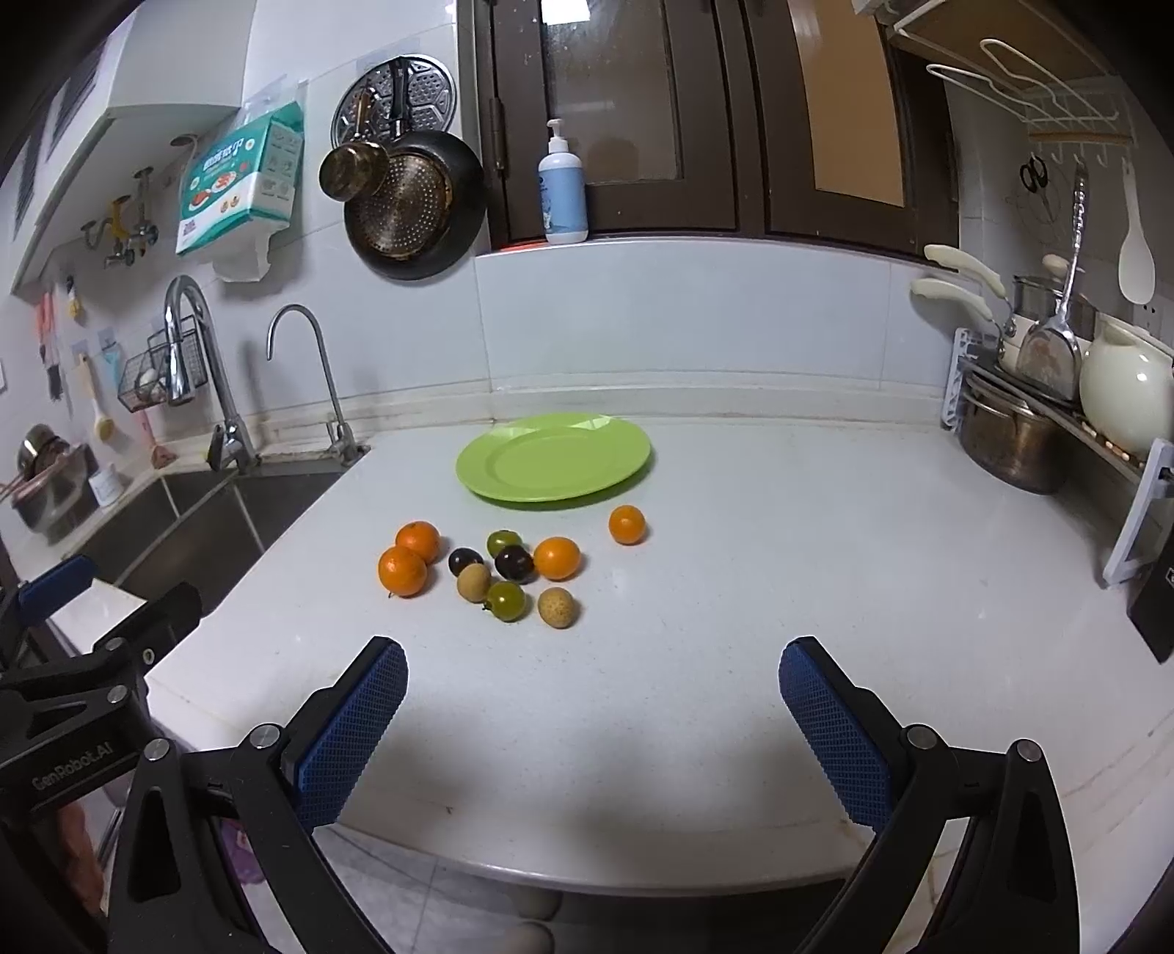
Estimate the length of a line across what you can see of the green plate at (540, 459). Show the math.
True size ≈ 21.8 cm
Edges: (456, 470), (649, 444)
Size in the image = √((649 - 456)² + (470 - 444)²) = 195 px
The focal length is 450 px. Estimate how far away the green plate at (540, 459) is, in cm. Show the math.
Distance = focal length × true size / size in the image = 450 × 21.8 / 195 = 50.3 cm
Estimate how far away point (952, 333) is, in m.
0.500
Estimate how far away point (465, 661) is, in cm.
28.2
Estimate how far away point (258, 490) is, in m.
0.582
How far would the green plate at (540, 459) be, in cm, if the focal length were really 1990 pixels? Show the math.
Distance = focal length × true size / size in the image = 1990 × 21.8 / 195 = 222.5 cm
